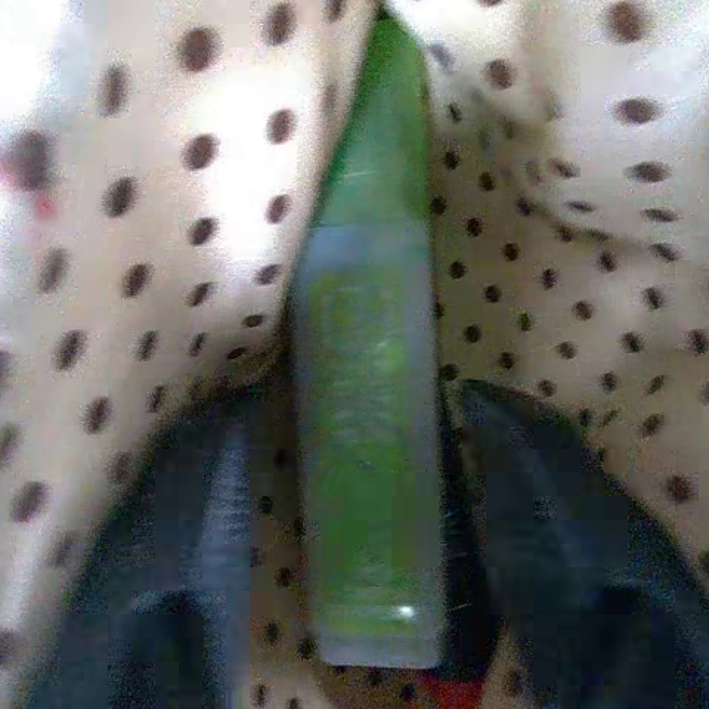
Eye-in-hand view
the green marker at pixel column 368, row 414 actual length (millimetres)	89
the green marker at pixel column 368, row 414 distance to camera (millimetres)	92
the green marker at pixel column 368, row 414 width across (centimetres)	2
